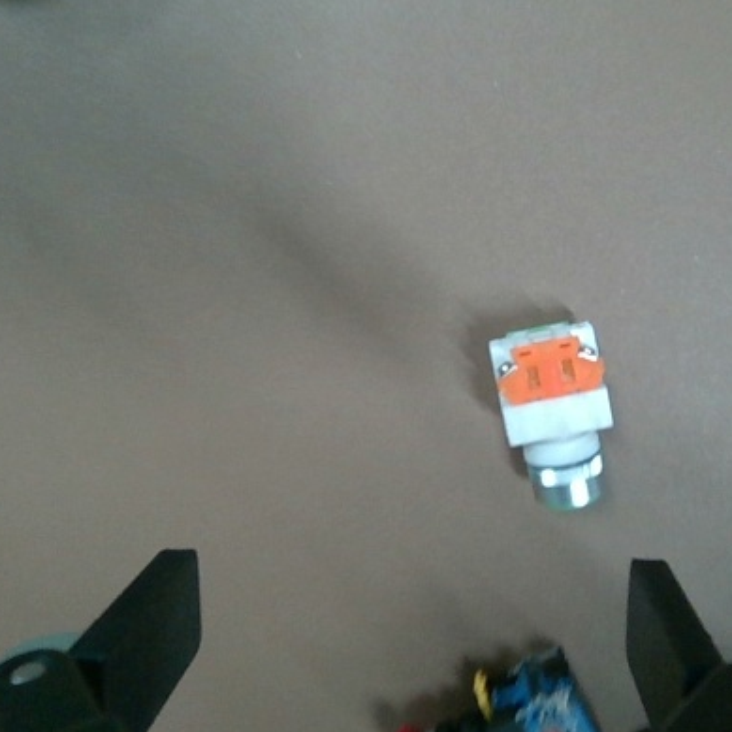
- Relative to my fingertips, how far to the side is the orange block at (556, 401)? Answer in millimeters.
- Right by 42 mm
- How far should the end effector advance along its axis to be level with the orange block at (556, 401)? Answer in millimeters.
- 86 mm
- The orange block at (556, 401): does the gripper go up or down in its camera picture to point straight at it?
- Up
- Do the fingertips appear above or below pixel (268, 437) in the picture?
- Below
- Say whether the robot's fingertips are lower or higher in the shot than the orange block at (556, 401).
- Lower
